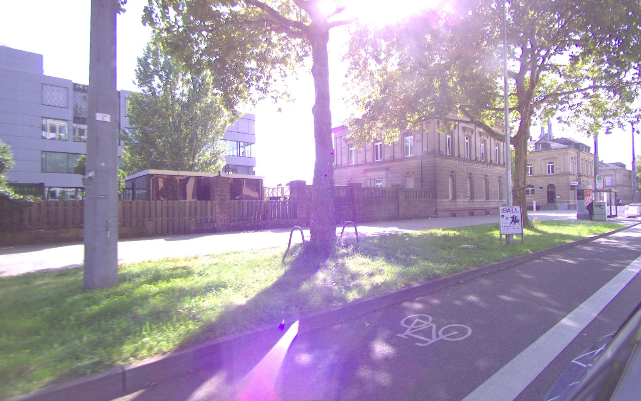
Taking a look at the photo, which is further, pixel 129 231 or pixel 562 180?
pixel 562 180

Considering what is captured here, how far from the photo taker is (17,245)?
1085 centimetres

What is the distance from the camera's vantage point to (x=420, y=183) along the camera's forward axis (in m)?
29.3

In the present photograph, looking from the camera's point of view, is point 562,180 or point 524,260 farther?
point 562,180

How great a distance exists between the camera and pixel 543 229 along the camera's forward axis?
1561 cm

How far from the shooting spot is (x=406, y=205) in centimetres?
2523

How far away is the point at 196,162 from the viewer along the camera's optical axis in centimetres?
2492

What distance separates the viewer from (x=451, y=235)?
42.0 feet

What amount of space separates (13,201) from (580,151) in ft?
246

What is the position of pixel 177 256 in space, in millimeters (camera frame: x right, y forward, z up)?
(-3528, 8441, -1471)

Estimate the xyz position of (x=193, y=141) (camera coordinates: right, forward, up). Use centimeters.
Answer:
(-883, 2375, 377)

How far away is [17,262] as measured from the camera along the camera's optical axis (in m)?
8.06

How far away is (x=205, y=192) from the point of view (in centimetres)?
1655

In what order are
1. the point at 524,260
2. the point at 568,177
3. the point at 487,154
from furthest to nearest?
the point at 568,177
the point at 487,154
the point at 524,260

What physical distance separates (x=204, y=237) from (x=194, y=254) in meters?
4.47

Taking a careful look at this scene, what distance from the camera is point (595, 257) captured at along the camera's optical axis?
8.43 m

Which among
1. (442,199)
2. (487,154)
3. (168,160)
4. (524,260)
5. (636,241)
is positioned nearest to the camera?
(524,260)

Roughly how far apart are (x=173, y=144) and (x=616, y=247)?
24651 millimetres

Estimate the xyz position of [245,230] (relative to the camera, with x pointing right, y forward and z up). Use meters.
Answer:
(-3.47, 16.18, -1.56)

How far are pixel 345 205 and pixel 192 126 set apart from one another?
12993mm

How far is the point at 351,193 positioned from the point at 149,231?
12.3 metres

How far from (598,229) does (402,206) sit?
11508mm

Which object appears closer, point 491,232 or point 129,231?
point 129,231
